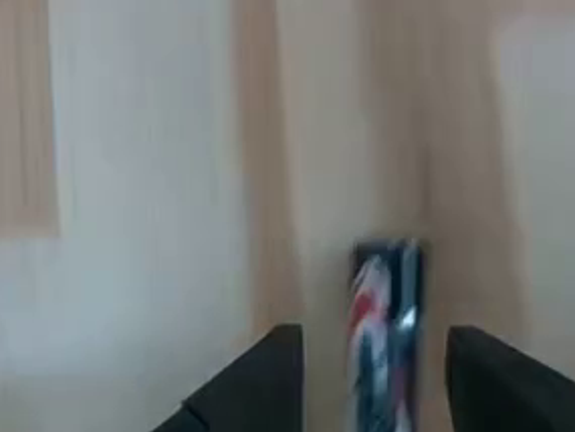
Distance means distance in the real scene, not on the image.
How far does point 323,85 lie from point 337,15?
0.015 metres

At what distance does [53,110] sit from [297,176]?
4.6 centimetres

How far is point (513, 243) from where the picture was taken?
0.126 m

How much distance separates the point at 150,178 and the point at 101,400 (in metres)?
0.041

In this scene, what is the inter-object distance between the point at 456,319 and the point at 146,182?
0.063m

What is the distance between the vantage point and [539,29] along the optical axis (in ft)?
0.441

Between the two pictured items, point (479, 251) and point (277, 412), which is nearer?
point (277, 412)

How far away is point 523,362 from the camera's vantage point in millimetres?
89

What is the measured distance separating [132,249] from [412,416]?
59 mm

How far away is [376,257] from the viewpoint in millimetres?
118

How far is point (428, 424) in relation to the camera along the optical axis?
4.64 inches

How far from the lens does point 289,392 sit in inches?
3.51

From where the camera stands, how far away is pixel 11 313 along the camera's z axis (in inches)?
4.55

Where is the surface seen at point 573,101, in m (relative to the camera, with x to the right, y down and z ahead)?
(0.058, -0.023, 0.132)

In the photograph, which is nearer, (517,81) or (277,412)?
(277,412)

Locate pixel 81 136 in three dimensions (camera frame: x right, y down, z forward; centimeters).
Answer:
(-3.8, -1.4, 12.2)

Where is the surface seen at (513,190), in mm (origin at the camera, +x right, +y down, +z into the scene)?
(45, -5, 128)

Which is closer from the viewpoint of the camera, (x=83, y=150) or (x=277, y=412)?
(x=277, y=412)

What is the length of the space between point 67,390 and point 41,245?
0.026m

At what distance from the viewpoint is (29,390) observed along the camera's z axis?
0.372 feet

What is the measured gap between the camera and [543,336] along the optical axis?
12.3 centimetres
